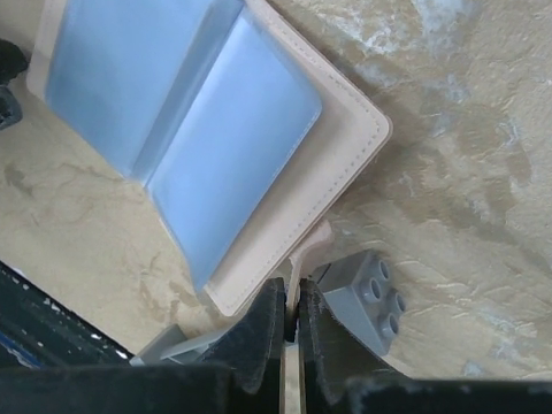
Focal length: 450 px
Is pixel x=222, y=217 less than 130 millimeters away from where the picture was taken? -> No
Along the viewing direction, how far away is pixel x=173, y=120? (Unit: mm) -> Approximately 191 millimeters.
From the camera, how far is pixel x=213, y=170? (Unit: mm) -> The depth is 185 millimeters.
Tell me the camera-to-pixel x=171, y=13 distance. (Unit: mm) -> Maybe 173 millimeters.
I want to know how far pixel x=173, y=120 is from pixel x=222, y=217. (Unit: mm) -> Straight line: 46 millimeters.
